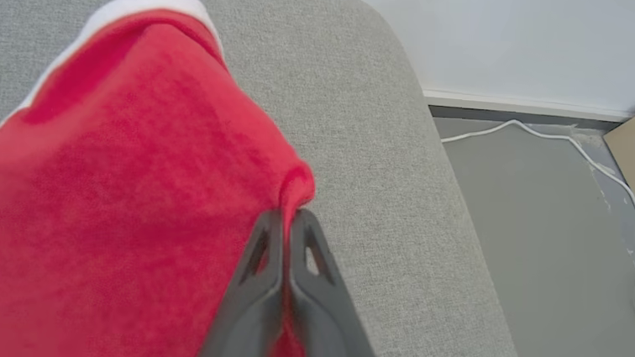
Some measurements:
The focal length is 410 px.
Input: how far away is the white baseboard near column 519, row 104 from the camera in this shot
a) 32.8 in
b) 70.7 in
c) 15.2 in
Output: a
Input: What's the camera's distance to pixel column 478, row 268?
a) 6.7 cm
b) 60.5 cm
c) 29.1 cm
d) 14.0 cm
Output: c
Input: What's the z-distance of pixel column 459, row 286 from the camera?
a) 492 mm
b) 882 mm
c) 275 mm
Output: c
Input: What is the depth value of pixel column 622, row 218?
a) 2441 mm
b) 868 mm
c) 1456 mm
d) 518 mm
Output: b
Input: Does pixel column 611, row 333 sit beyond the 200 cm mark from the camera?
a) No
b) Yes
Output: a
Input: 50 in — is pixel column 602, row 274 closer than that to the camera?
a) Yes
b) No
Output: a
